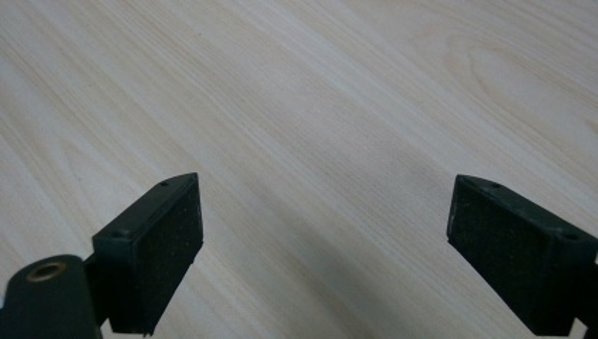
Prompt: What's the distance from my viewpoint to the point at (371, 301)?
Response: 13.8 cm

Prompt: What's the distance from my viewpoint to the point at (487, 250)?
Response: 8.3 cm

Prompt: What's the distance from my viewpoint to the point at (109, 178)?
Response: 16.1 cm

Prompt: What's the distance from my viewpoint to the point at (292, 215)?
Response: 15.1 cm

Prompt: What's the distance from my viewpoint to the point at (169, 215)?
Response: 7.6 cm

